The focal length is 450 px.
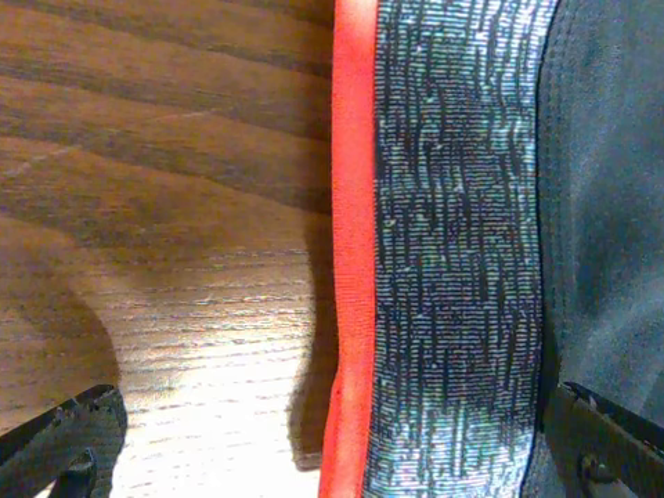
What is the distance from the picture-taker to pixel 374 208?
0.095m

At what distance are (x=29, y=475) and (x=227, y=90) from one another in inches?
3.04

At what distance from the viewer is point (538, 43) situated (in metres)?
0.098

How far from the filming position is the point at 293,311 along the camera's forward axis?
0.111 meters

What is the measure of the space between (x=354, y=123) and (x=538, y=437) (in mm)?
82

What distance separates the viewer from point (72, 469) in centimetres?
8.2

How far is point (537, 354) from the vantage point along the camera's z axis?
3.94 inches

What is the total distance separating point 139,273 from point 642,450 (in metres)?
0.097

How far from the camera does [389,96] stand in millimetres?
94

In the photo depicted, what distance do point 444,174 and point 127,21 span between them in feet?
0.232

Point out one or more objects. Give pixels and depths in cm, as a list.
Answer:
- waistband [446, 237]: 9.6 cm

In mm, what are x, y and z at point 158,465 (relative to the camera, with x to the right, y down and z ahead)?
(-41, 51, 106)

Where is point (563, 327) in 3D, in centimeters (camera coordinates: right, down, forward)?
(5.3, 1.8, 10.2)

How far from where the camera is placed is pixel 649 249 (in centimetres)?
13.4

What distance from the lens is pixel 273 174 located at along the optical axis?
103mm

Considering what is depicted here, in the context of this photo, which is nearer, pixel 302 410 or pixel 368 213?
pixel 368 213

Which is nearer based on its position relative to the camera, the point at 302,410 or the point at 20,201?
the point at 20,201
